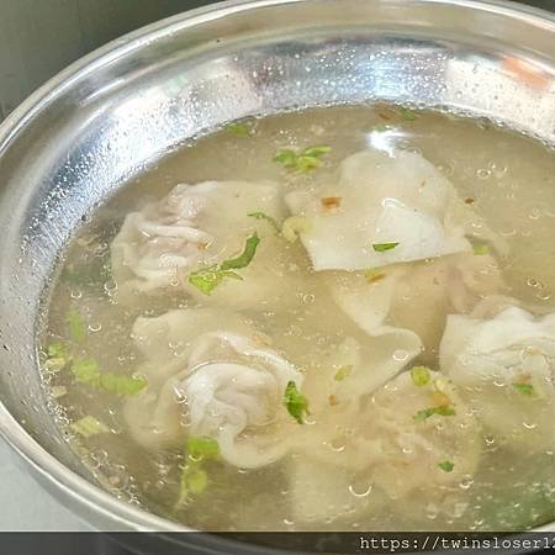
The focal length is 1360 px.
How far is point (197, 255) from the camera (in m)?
0.33
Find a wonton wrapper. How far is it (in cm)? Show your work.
Pixel: (381, 212)
Opposite edges: (295, 215), (468, 207)
Size in the image = sqrt((468 - 295)**2 + (215 - 207)**2) = 173 px
Physical size ~ 4.3 cm
Distance = focal length * physical size / size in the image = 1360 * 4.3 / 173 = 33.8 cm
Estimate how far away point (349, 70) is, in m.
0.37
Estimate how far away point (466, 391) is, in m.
0.30
